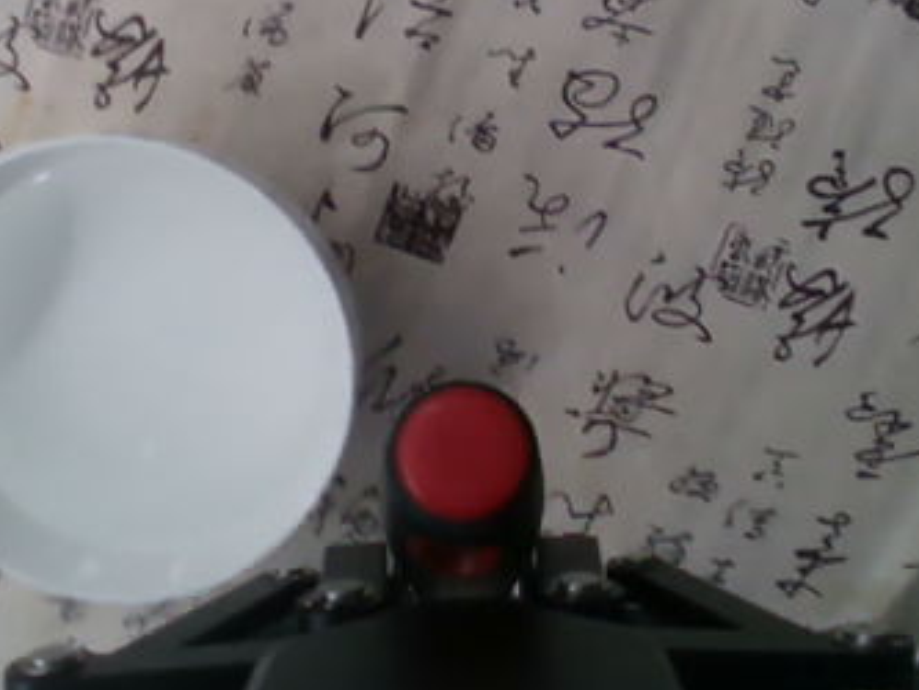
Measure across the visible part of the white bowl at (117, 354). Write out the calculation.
Physical size ≈ 17.8 cm
Edge pixels: (114, 139), (114, 600)
Apparent size = 600 − 139 = 461 px
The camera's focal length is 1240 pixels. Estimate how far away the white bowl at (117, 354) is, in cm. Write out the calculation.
Distance from the camera = focal length × physical size ÷ apparent size = 1240 × 17.8 ÷ 461 = 47.9 cm
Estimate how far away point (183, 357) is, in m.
0.524
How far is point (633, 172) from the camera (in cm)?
51.6
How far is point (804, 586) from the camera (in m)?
0.543
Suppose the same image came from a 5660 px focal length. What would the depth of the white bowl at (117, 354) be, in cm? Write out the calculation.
Distance from the camera = focal length × physical size ÷ apparent size = 5660 × 17.8 ÷ 461 = 218.5 cm
